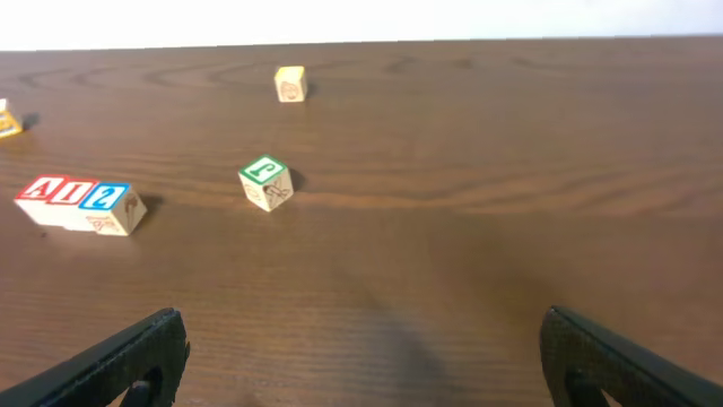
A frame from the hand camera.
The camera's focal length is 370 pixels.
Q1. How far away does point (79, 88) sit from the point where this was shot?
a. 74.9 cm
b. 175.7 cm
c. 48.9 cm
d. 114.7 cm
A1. c

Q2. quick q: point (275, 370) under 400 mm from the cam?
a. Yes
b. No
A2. a

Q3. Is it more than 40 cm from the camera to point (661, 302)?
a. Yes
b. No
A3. b

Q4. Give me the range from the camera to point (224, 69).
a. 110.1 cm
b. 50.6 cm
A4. b

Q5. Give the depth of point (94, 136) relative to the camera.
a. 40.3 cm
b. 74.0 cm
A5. a

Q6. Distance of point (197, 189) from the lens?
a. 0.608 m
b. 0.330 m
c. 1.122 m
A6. b

